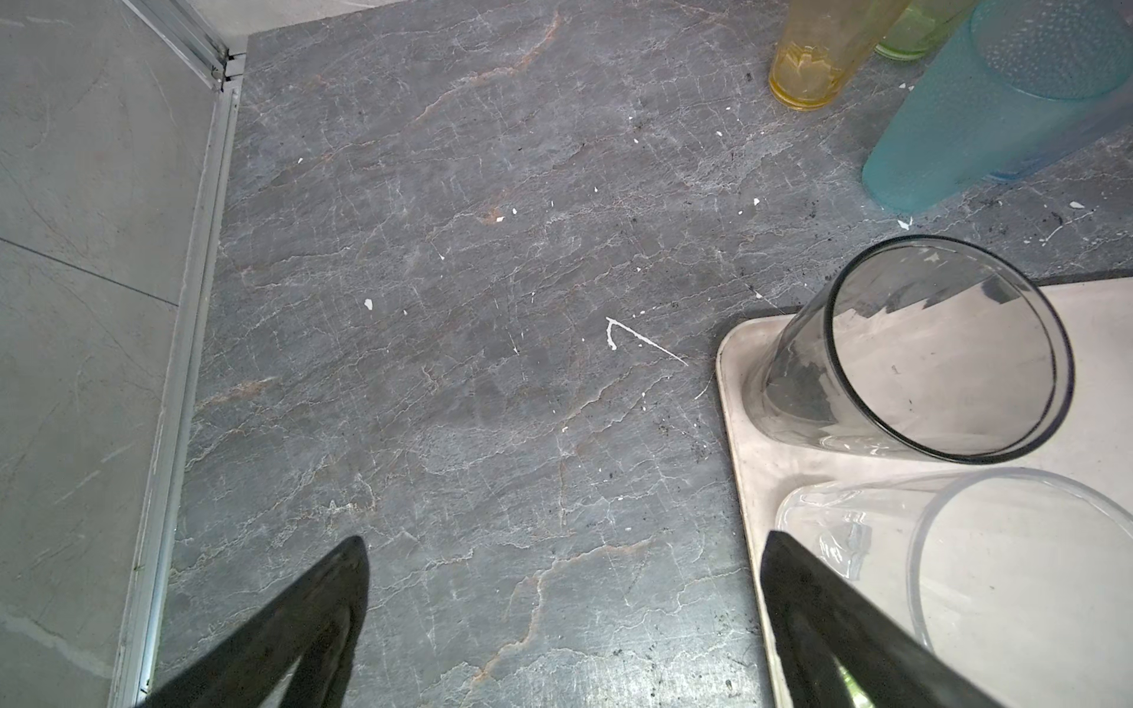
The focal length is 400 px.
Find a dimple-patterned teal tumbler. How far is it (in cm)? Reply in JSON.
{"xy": [1036, 57], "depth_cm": 21.0}
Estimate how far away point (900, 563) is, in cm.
24.9
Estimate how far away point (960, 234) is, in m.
0.308
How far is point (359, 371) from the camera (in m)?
0.321
